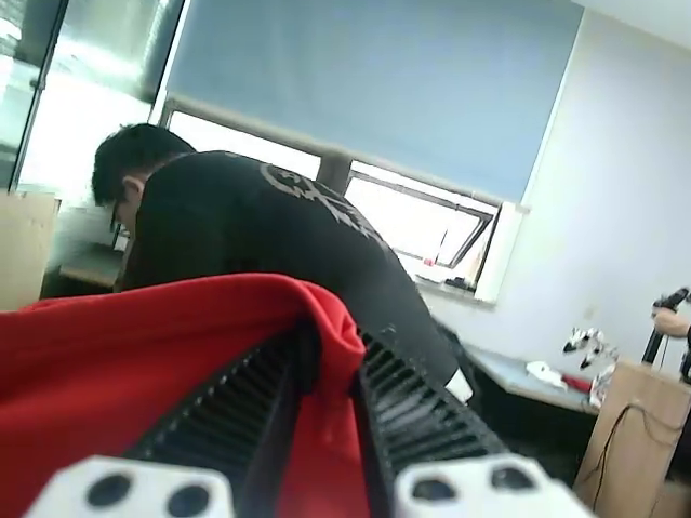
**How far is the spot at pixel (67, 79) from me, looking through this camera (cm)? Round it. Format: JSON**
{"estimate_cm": 168}

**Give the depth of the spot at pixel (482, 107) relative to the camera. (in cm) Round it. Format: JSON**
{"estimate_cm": 260}

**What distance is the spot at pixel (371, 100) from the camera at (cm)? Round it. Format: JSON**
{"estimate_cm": 255}

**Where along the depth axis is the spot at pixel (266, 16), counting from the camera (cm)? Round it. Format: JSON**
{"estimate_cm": 247}

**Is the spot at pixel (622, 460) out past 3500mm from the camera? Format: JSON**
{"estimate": false}

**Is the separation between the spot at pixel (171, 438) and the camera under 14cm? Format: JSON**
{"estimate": true}

